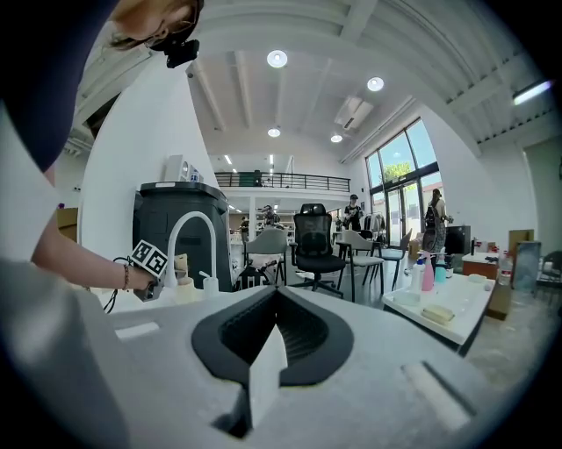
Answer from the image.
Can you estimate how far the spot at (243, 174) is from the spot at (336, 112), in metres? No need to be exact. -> 4.82 metres
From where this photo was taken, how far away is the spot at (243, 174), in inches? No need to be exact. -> 227 inches
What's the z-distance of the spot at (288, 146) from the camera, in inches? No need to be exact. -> 233 inches
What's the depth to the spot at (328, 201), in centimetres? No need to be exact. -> 633 centimetres
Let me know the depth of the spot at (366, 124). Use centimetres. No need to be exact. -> 414 centimetres
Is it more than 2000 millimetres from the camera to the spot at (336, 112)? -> yes
